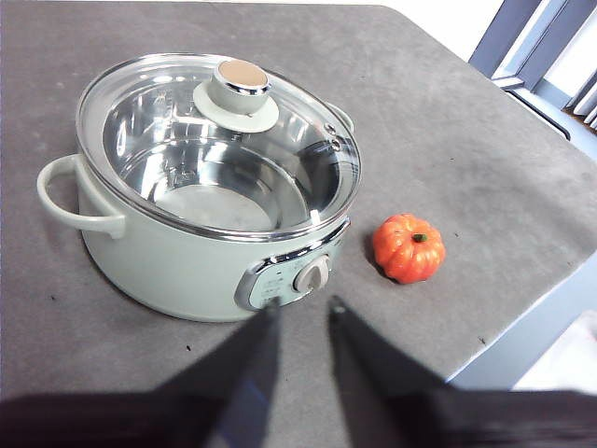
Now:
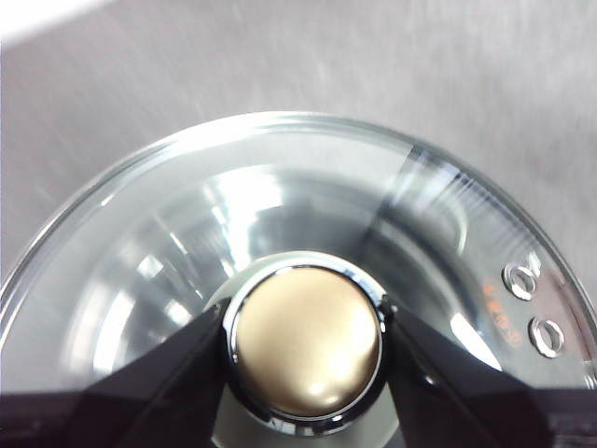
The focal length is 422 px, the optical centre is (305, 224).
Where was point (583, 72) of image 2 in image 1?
[463, 134]
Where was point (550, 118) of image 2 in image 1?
[435, 149]
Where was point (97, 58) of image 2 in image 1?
[121, 23]
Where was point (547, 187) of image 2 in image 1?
[423, 182]
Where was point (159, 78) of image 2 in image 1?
[164, 48]
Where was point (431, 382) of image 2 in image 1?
on the gripper
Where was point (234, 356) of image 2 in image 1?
moved
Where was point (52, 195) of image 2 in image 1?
[63, 84]
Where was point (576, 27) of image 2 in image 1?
[465, 111]
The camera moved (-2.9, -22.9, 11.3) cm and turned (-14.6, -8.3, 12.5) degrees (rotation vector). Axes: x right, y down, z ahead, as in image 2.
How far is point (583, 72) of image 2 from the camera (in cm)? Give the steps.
Same point in image 1: (463, 134)
Lens distortion: small
Without the rotation = (463, 134) rotated by (14.6, 8.3, -12.5) degrees = (518, -46)
Shift in y = -46 - 72 = -118 px
Pixels from centre = -46 - 224 = -270 px
Depth = (focal length * move down - pixels from centre * move ahead) / shift = (422 * (-22.9) - (-270) * 11.3) / (-118) = (-9663.8 - (-3051)) / (-118) = -6612.8 / (-118) = 56.0 cm
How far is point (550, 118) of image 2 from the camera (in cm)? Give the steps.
Same point in image 1: (435, 149)
Lens distortion: small
Without the rotation = (435, 149) rotated by (14.6, 8.3, -12.5) degrees = (486, -17)
Shift in y = -17 - 118 = -135 px
Pixels from centre = -17 - 224 = -241 px
Depth = (focal length * move down - pixels from centre * move ahead) / shift = (422 * (-22.9) - (-241) * 11.3) / (-135) = (-9663.8 - (-2723.3)) / (-135) = -6940.5 / (-135) = 51.4 cm
